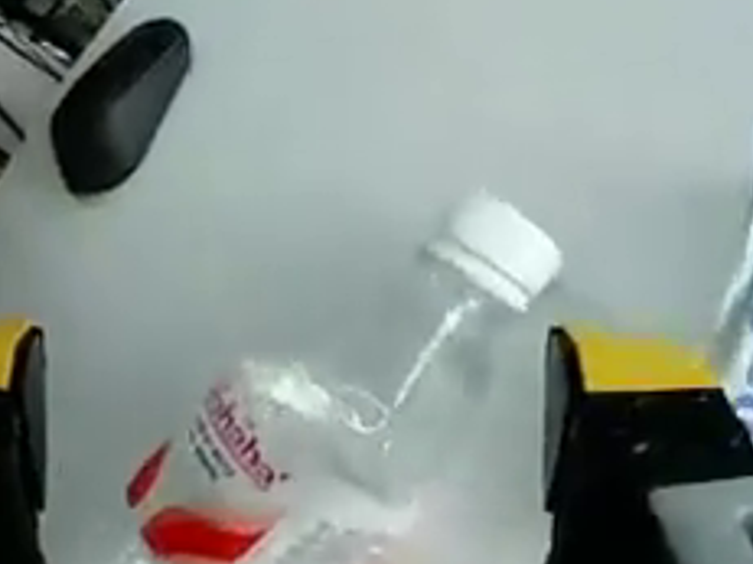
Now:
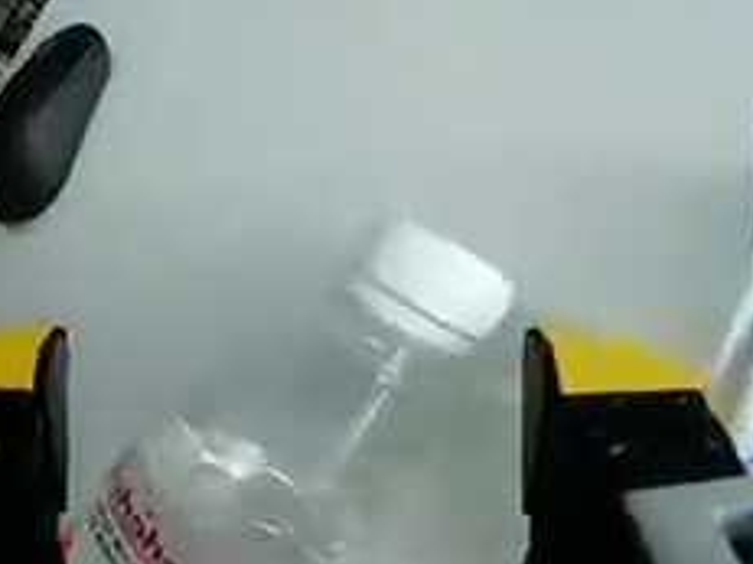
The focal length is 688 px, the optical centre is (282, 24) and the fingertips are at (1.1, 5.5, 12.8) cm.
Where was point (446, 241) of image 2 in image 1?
[512, 211]
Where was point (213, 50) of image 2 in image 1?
[293, 51]
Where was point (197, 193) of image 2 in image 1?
[273, 176]
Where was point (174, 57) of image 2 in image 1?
[249, 53]
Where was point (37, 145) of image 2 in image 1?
[117, 127]
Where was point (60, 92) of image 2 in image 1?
[143, 81]
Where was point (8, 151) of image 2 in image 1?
[89, 132]
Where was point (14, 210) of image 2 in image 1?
[90, 184]
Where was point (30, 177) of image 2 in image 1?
[108, 156]
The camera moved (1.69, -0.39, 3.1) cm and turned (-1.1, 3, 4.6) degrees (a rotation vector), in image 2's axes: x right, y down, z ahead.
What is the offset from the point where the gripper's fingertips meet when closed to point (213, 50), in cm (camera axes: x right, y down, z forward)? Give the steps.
In image 1: (293, 51)
Lens distortion: small
Without the rotation = (293, 51) rotated by (1.1, -3, -4.6) degrees = (259, 38)
Disparity in x = 259 - 213 = 46 px
Pixels from centre = 259 - 282 = -23 px
Depth = (focal length × move right - pixels from centre × move ahead) / disparity = (688 × 1.69 - (-23) × 3.1) / 46 = (1162.72 - (-71.3)) / 46 = 1234.02 / 46 = 26.8 cm
Right of the camera = (x - centre x) × depth / focal length = (213 - 282) × 26.8 / 688 = -2.7 cm
Down from the camera = (y - centre y) × depth / focal length = (50 - 24) × 26.8 / 688 = 1.0 cm
From the fingertips = (right, down, depth) - fingertips = (-2.7, 1.0, 26.8) - (1.1, 5.5, 12.8) = (-3.8, -4.5, 14.0) cm
Between the fingers? no
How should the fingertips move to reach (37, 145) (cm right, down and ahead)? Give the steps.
In image 1: (117, 127)
Lens distortion: too large to triangulate
Depth by eye ≈ 28.4 cm
Right of the camera ≈ -10.7 cm
Down from the camera ≈ 5.3 cm
From the fingertips = (right, down, depth) - fingertips = (-10.7, 5.3, 28.4) - (1.1, 5.5, 12.8) = (-11.8, -0.2, 15.6) cm
Between the fingers? no
